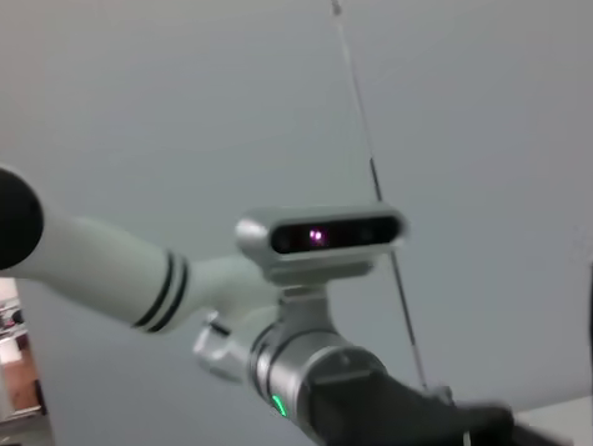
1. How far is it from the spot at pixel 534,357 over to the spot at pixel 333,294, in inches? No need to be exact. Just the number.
9
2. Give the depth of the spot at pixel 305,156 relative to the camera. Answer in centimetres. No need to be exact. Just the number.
80
